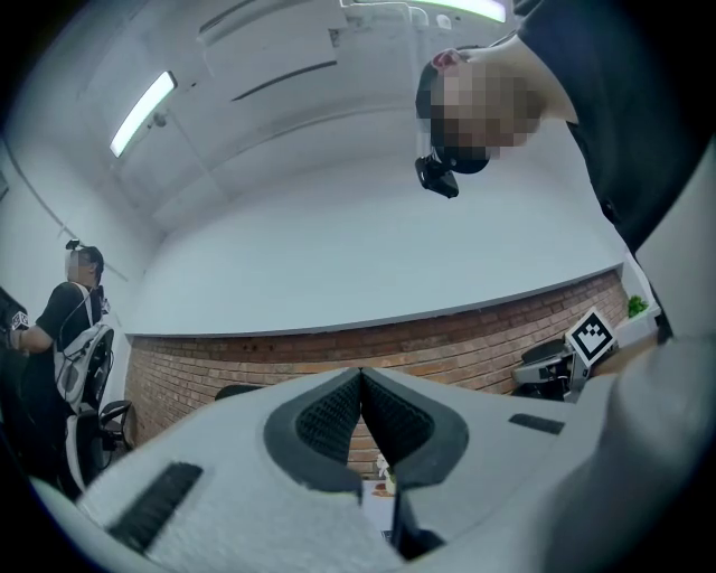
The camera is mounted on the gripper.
Measured from the camera, the spot at pixel (379, 296) is seventy-seven centimetres away.
Looking through the camera, the spot at pixel (242, 193) is about one hundred seventy-two centimetres away.
The photo places the spot at pixel (361, 204) at a depth of one hundred fourteen centimetres.
Measured in 3D, the distance from the spot at pixel (242, 193) to the spot at pixel (503, 310) is two hundred seventy-eight centimetres.
Along the camera's viewing axis, the spot at pixel (229, 228) is one hundred thirty-four centimetres out.
